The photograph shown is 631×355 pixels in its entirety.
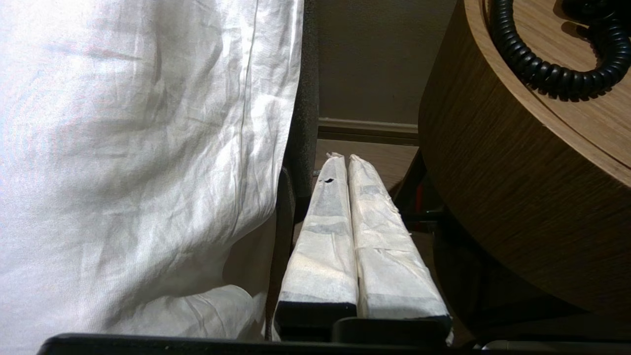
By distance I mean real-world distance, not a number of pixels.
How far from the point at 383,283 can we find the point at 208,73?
0.187 metres

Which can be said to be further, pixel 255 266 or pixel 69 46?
pixel 255 266

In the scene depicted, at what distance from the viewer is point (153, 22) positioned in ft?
0.552

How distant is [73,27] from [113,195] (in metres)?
0.079

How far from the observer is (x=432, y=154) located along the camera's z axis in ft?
1.204

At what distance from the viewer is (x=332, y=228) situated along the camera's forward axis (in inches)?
3.51

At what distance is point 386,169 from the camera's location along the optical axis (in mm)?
1075

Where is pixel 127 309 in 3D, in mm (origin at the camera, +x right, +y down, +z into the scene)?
(-87, 58, 146)

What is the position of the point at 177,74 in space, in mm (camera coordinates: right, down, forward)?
(-83, -65, 188)

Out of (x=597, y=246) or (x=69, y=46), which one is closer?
(x=69, y=46)

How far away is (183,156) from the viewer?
0.185 metres

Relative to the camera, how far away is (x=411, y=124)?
1044 mm

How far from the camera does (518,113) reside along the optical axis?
221 millimetres

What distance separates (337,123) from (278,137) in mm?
821

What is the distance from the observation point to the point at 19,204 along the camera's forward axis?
0.125 metres

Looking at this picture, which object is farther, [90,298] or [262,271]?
[262,271]

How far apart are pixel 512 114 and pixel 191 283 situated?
0.801 feet
